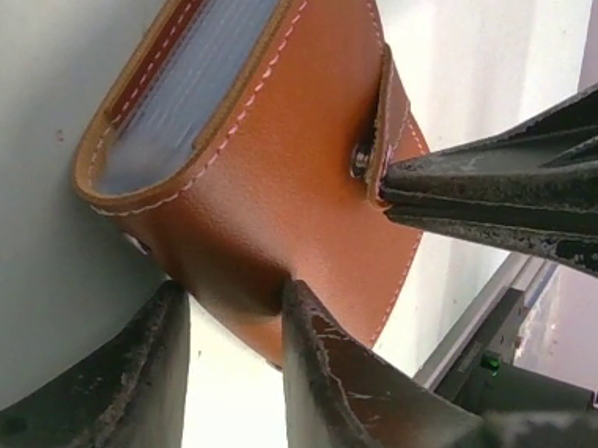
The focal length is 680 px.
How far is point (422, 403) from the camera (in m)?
0.081
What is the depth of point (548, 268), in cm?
55.5
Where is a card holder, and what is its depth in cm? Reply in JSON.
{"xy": [243, 195], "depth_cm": 11.7}
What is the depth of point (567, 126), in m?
0.153
